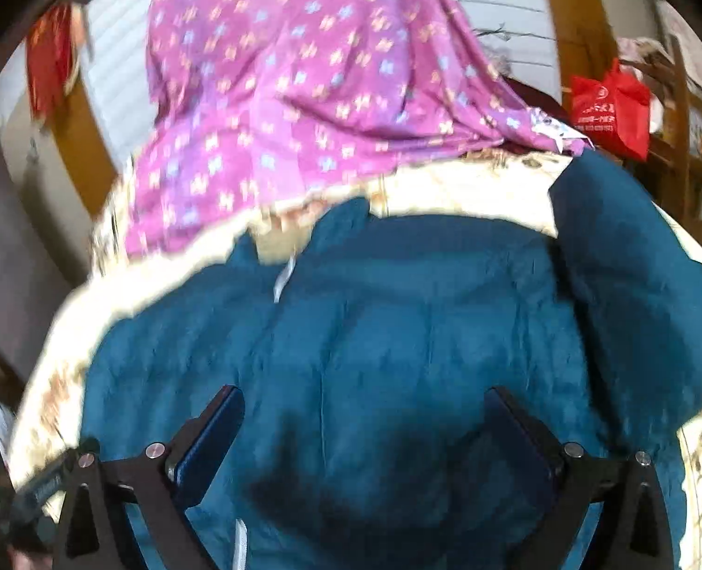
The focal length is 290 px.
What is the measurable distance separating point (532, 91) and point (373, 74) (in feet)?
1.752

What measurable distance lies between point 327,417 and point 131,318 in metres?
0.288

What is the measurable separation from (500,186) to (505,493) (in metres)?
0.420

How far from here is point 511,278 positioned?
227 millimetres

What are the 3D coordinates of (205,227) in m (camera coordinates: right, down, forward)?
(-0.311, -0.128, 0.553)

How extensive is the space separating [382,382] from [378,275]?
0.123 m

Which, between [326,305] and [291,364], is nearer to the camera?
[291,364]

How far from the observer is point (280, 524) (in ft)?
0.363

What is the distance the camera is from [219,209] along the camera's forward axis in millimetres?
561

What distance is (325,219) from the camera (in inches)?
13.08

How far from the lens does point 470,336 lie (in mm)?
165

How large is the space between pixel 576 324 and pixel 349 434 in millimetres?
168

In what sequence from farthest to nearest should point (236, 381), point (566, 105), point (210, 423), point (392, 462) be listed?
point (566, 105) → point (236, 381) → point (392, 462) → point (210, 423)

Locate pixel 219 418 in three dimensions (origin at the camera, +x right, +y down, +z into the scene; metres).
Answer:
(-0.046, 0.045, 0.084)

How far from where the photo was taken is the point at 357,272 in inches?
10.53

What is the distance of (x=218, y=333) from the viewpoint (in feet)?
0.705

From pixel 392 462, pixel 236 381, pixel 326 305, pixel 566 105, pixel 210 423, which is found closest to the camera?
pixel 210 423

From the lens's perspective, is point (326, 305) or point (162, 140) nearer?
point (326, 305)

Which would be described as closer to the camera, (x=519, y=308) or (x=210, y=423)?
(x=210, y=423)

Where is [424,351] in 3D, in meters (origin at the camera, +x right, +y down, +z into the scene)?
(0.044, 0.039, 0.163)

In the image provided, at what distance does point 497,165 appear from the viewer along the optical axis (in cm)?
46.0

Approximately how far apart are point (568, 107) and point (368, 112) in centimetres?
77.1

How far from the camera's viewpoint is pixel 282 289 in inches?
10.64
